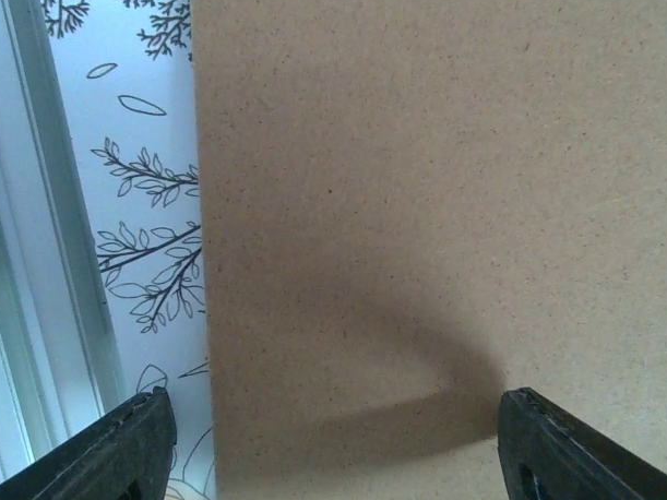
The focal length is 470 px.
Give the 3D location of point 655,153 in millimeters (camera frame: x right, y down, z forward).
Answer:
(67, -20, 99)

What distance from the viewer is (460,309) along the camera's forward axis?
0.10 m

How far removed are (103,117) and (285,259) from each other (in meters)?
0.04

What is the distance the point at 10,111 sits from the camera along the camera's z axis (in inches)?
3.53

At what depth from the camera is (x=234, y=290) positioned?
92 mm

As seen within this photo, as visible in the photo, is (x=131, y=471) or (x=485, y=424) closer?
(x=131, y=471)

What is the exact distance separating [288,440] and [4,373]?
0.06m

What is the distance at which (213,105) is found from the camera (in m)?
0.09

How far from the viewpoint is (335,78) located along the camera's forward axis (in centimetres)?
9.0

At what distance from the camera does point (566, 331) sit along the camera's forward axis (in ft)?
0.32

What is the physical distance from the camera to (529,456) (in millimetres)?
81

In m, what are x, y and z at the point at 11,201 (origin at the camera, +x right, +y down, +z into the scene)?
(-0.064, -0.010, 0.092)

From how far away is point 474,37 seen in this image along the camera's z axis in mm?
91

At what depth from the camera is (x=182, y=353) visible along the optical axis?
96 mm

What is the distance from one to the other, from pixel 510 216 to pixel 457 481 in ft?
0.19

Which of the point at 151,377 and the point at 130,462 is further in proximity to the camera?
the point at 151,377

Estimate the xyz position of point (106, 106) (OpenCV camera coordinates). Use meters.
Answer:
(-0.044, -0.028, 0.089)

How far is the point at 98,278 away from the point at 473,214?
0.249 ft

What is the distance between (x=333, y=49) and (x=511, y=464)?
85 millimetres

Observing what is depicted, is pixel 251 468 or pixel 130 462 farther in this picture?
pixel 251 468

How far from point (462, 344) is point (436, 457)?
2.5 centimetres
